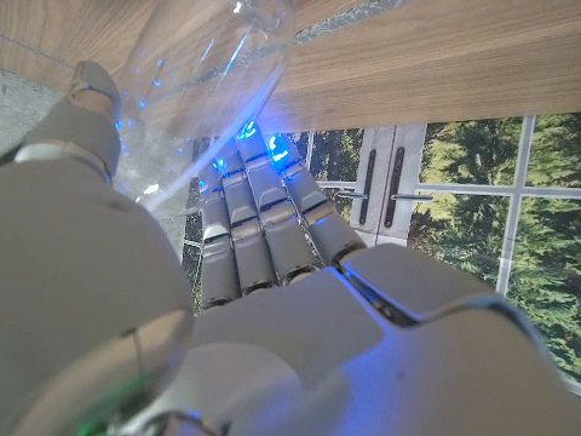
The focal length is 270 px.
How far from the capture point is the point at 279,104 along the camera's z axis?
0.47 metres

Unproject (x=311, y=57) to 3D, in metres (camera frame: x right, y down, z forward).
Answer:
(0.021, -0.171, 0.326)

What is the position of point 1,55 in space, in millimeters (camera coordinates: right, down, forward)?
(-533, -278, 430)

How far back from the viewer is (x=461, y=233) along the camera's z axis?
41.9cm

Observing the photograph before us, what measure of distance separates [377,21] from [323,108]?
0.20m

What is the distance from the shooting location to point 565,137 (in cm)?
37.5

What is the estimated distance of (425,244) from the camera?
1.454ft

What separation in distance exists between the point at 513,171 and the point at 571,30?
7.03 inches

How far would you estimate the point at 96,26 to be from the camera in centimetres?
31.4

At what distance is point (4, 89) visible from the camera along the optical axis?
0.51m

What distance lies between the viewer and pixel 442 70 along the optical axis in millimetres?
320

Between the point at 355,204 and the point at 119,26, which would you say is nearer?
the point at 119,26

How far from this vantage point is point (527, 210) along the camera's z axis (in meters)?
0.39

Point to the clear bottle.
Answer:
(191,74)

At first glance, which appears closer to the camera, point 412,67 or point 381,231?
point 412,67

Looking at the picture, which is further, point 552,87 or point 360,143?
point 360,143

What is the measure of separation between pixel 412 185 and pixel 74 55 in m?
0.58

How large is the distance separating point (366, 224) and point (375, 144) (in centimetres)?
13.0
